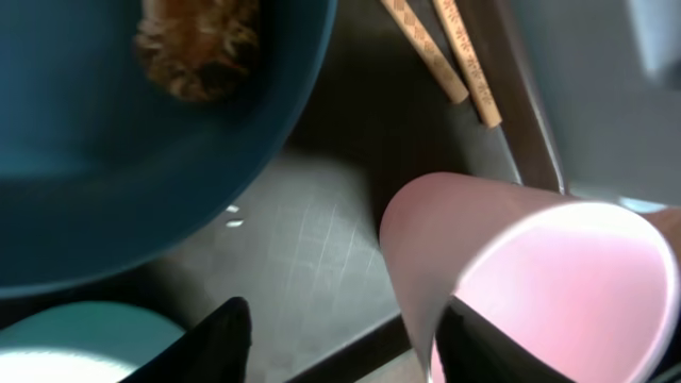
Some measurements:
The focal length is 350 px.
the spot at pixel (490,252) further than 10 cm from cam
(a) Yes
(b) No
(b) No
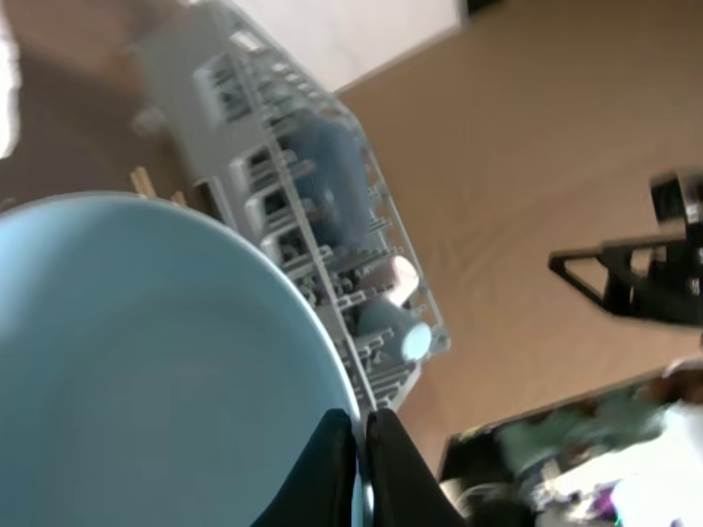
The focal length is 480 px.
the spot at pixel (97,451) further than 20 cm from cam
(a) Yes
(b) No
(b) No
